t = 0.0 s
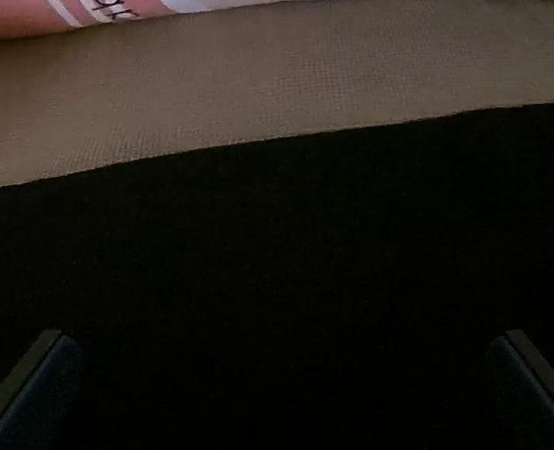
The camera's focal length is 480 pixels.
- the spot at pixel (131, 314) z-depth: 7 inches
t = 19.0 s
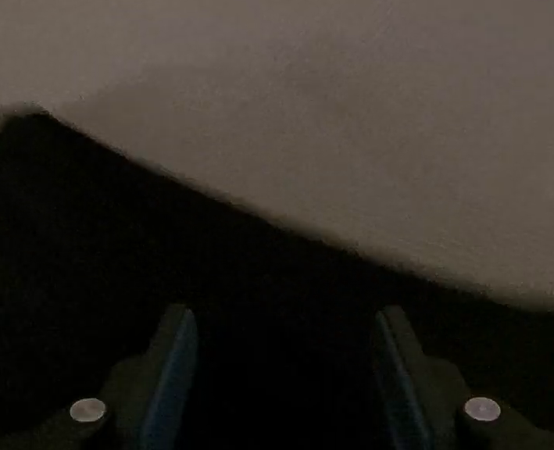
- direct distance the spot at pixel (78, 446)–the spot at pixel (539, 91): 8 inches
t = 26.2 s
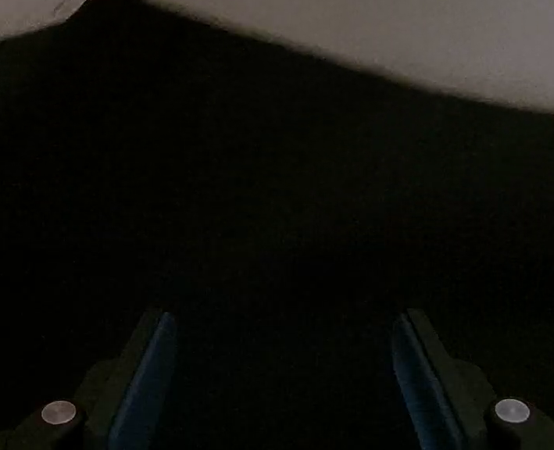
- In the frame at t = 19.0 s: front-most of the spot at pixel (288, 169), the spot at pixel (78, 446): the spot at pixel (78, 446)
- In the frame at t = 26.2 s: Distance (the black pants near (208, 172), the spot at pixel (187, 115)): 1 inch
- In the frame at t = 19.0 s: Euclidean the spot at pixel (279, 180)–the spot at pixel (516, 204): 4 inches
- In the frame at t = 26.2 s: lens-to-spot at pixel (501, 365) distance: 5 inches
